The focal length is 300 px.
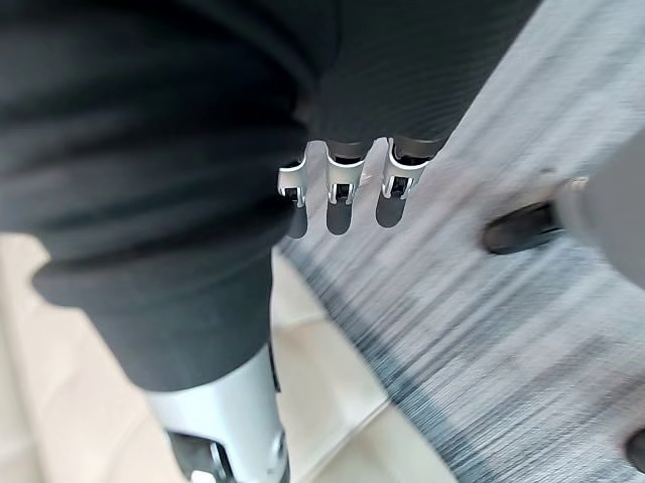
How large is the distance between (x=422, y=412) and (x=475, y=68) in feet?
2.054

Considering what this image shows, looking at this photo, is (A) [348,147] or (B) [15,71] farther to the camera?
(A) [348,147]

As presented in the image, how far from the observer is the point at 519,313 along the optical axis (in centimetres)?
50.1

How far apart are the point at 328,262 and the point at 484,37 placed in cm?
61.5

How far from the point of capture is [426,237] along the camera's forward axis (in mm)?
572

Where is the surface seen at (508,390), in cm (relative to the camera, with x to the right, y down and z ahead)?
(32.2, 22.8, 50.8)

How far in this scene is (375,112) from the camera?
0.256ft

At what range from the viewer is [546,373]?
0.483 m

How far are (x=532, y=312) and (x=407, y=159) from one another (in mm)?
489

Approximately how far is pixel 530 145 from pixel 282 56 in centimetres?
56.8

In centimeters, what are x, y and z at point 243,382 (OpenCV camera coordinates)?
(-1.8, 3.2, 7.5)

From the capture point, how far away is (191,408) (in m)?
0.071

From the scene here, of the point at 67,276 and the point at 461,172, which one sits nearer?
the point at 67,276

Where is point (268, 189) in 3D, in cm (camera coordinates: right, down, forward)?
(-1.0, -1.4, 6.4)

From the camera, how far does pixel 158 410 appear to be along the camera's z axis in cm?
7.3

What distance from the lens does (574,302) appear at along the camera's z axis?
46.3 centimetres

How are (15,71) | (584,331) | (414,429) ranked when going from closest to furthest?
(15,71)
(584,331)
(414,429)

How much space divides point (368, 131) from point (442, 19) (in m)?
0.032

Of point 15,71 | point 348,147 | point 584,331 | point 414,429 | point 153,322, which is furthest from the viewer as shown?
point 414,429

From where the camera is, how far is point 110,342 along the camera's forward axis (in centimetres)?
6.5

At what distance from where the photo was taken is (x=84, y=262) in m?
0.054

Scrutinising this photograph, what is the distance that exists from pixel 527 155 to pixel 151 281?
58.6cm

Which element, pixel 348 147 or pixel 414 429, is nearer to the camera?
pixel 348 147
